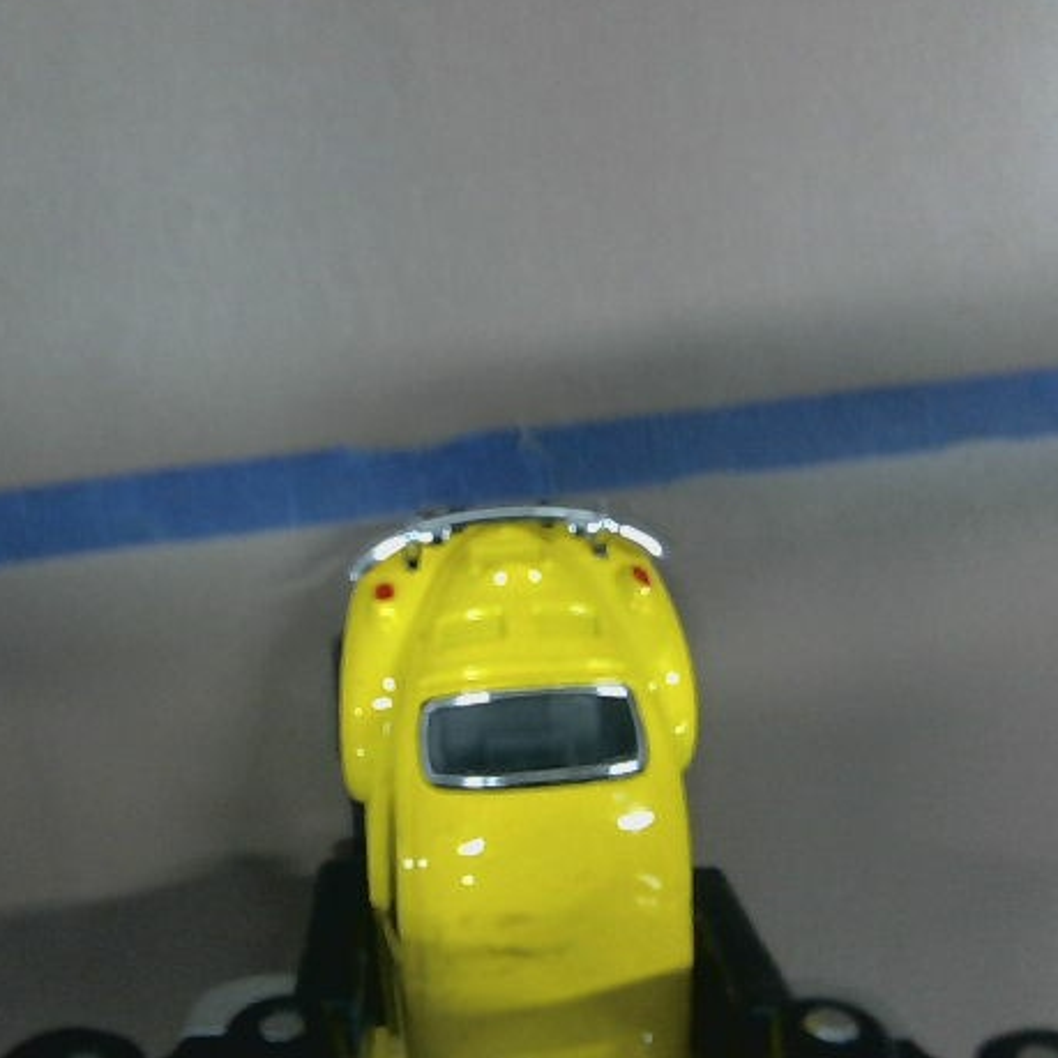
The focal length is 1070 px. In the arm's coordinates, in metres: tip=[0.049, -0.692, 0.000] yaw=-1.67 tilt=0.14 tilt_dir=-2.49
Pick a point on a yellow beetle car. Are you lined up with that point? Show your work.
Yellow beetle car: pixel (519, 697)
Going straight down, the gripper lands at: (519, 928)
Offset right in the image ≈ -0.003 m
Offset up in the image ≈ 0.043 m
Image right, in the arm's axes = (cos(yaw), sin(yaw)) = (cos(-1.67), sin(-1.67)) = (-0.099, -0.995)
Image up, in the arm's axes = (-sin(yaw), cos(yaw)) = (0.995, -0.099)
Move = offset right × image right + offset up × image up = -0.003 × (-0.099, -0.995) + 0.043 × (0.995, -0.099) = (0.043, -0.001) m
New position = tip + move = (0.049, -0.692) + (0.043, -0.001) = (0.092, -0.693) m
Length of the move = √(0.043² + (-0.001)²) = 0.043 m
Lined up (within 0.02 m)? 0.043 ≥ 0.02, so no
